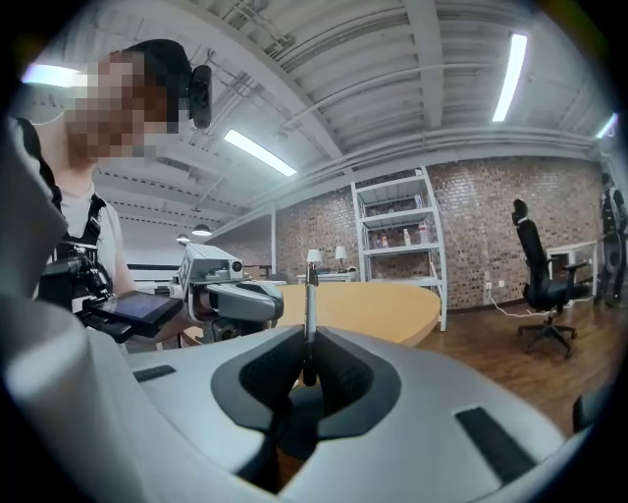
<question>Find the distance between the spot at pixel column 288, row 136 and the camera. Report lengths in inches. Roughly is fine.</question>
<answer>78 inches</answer>
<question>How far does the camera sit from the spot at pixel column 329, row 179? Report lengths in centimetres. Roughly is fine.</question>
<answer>277 centimetres</answer>
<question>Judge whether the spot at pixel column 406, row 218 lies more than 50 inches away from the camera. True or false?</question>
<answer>true</answer>
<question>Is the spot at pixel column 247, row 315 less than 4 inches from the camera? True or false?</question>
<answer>false</answer>
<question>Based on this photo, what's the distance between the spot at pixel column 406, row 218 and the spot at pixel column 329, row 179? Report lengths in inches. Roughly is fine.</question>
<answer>67 inches</answer>
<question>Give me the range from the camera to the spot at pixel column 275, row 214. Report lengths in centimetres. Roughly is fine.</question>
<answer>350 centimetres</answer>
